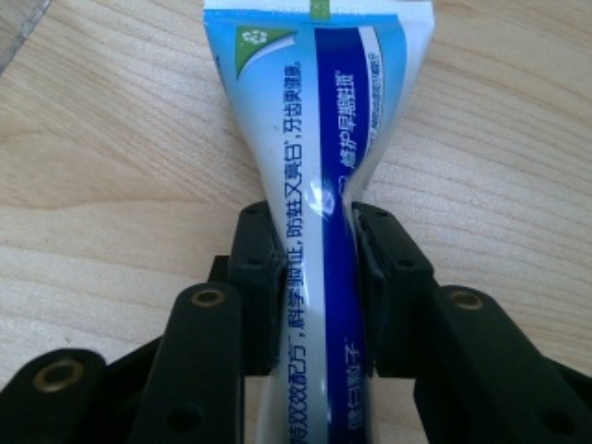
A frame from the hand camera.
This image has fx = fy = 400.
The z-distance from the camera to the toothpaste tube at (319,139) is 8 cm.
Of the spot at (187,280) and the spot at (426,280), the lower depth value goes to the spot at (426,280).
From the lens, the spot at (574,211) is about 13 cm away.
Measured in 3D, the distance from the spot at (187,280) to the toothpaste tube at (319,139) is 6 cm.
The spot at (191,243) lies at roughly 12 cm from the camera.
From the spot at (426,280) to the spot at (574,211) it is 8 cm.
Between the spot at (278,141) and the spot at (137,315), the nearer to the camera turns out to be the spot at (278,141).
